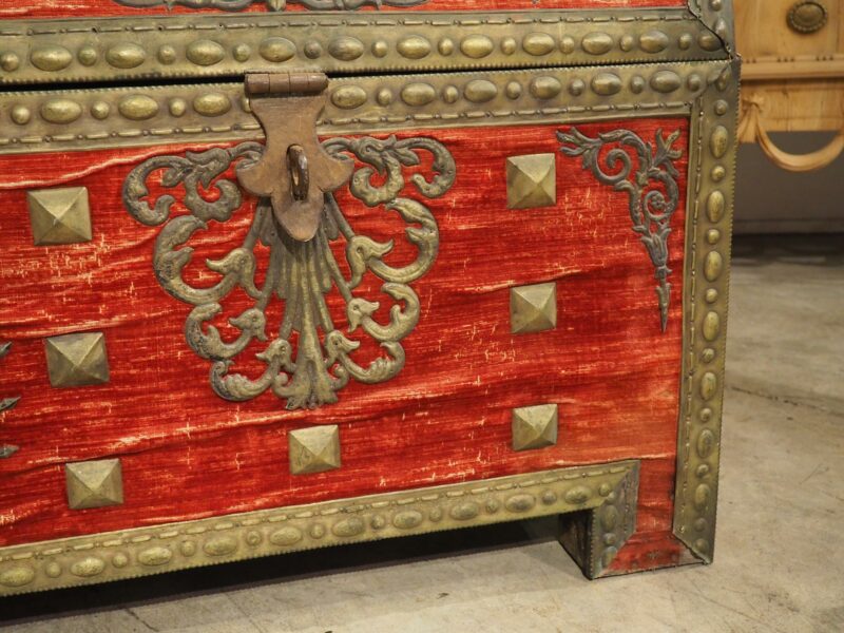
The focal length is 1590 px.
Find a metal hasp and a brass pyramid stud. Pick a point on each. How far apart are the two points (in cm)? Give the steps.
Metal hasp: pixel (292, 150), depth ≈ 117.1 cm
Brass pyramid stud: pixel (77, 360), depth ≈ 117.9 cm
Gap across the image ≈ 22.2 cm
Depth gap = 117.9 - 117.1 = 0.8 cm
Straight-line distance = √(gap across the image² + depth gap²) = √(22.2² + 0.8²) = 22.2 cm
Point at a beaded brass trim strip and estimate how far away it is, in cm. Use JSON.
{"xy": [704, 309], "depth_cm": 130.2}
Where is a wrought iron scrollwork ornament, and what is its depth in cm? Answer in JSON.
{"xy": [294, 266], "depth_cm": 120.7}
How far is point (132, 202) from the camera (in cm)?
116.5
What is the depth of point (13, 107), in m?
1.126
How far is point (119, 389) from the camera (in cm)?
119.8
